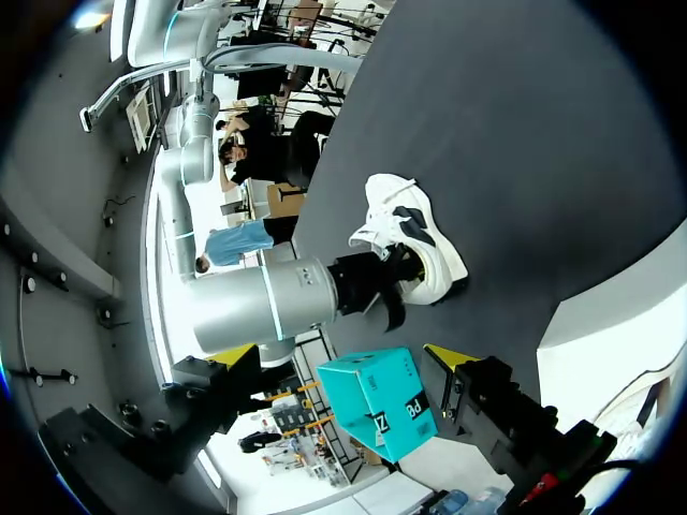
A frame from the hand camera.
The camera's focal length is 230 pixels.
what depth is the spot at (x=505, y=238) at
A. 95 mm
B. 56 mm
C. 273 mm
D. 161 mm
C. 273 mm
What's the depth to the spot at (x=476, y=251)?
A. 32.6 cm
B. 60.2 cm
A. 32.6 cm
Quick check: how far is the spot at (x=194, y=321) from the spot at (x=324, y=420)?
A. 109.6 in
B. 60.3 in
A. 109.6 in
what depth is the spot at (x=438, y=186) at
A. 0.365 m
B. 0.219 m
A. 0.365 m
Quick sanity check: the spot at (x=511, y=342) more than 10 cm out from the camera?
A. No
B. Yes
B. Yes
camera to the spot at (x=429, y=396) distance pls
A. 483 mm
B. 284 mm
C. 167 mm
A. 483 mm
